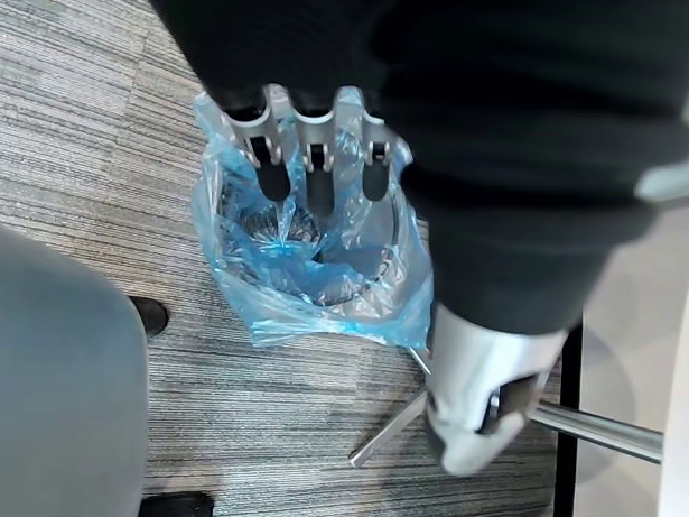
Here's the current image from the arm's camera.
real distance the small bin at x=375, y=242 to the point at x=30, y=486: 14.8 inches
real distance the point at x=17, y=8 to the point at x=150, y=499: 29.0 inches
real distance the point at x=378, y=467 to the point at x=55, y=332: 25.6 inches
